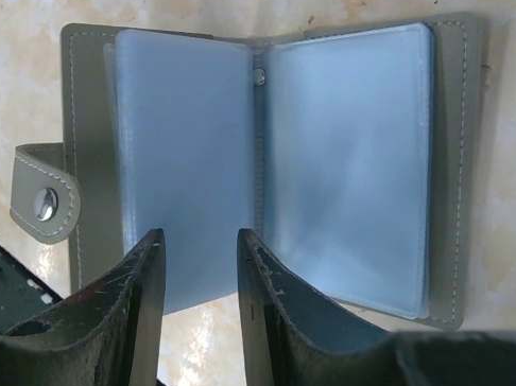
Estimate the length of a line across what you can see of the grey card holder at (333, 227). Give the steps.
True size ≈ 13.8 cm
Edge pixels: (63, 146), (470, 172)
Size in pixels = √((470 − 63)² + (172 − 146)²) = 408 px
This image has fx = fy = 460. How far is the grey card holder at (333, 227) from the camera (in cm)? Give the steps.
Depth = focal length × true size / size in pixels = 460 × 13.8 / 408 = 15.6 cm
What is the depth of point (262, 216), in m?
0.19
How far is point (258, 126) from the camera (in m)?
0.18
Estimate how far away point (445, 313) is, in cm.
15.9
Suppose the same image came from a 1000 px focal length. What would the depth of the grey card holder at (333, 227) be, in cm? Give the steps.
Depth = focal length × true size / size in pixels = 1000 × 13.8 / 408 = 33.8 cm
